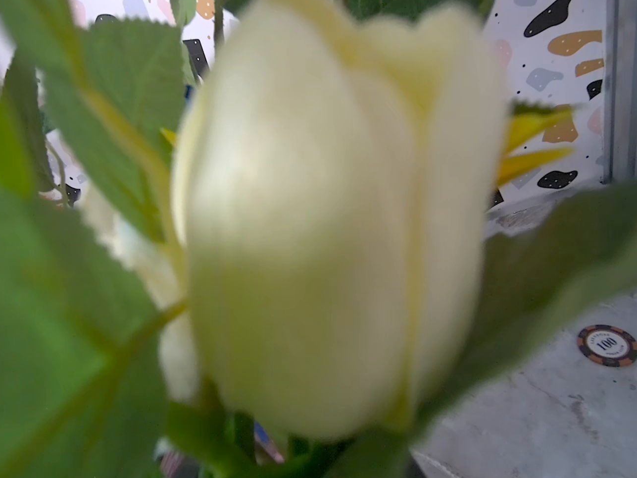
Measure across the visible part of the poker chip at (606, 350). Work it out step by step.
Actual size ~ 3.6 cm
Edges: (603, 365), (613, 326)
Size in pixels = sqrt((613 - 603)**2 + (365 - 326)**2) = 40 px
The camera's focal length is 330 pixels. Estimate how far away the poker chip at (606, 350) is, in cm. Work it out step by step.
Depth = focal length * actual size / size in pixels = 330 * 3.6 / 40 = 29.7 cm
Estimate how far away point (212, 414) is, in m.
0.064
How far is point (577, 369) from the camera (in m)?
0.286
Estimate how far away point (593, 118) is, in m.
0.422
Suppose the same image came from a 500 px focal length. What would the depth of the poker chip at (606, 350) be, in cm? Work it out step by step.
Depth = focal length * actual size / size in pixels = 500 * 3.6 / 40 = 45.0 cm
